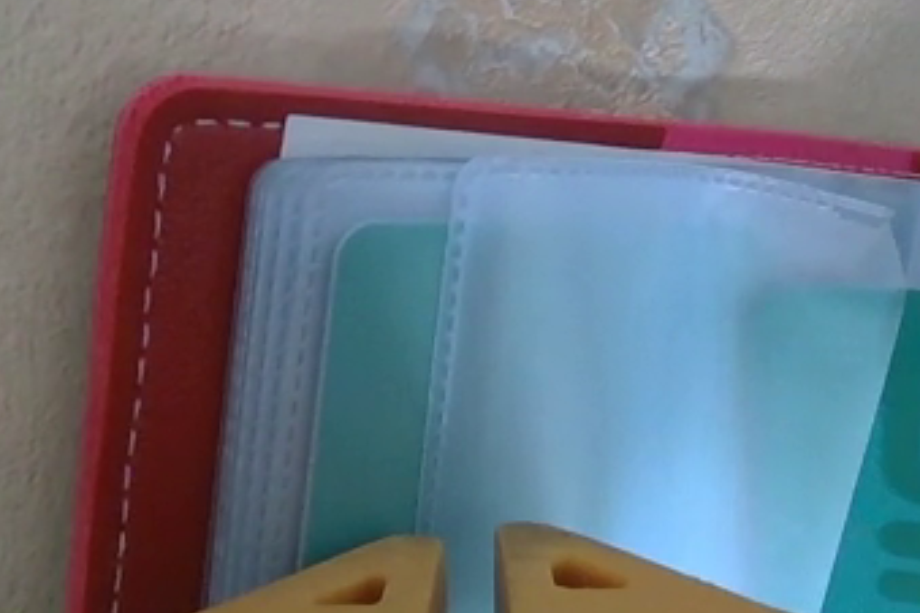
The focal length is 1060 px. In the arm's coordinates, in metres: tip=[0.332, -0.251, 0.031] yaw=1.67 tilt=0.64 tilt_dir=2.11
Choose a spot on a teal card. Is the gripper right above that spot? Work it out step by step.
Teal card: pixel (373, 400)
Spot straight below the gripper: (454, 569)
Offset right in the picture ≈ -0.008 m
Offset up in the picture ≈ 0.017 m
Picture right, in the arm's axes = (cos(yaw), sin(yaw)) = (cos(1.67), sin(1.67)) = (-0.099, 0.995)
Picture up, in the arm's axes = (-sin(yaw), cos(yaw)) = (-0.995, -0.099)
Move = offset right × picture right + offset up × picture up = -0.008 × (-0.099, 0.995) + 0.017 × (-0.995, -0.099) = (-0.016, -0.010) m
New position = tip + move = (0.332, -0.251) + (-0.016, -0.010) = (0.316, -0.261) m
Distance to move = √((-0.016)² + (-0.010)²) = 0.019 m
Lined up (within 0.02 m)? 0.019 < 0.02, so yes
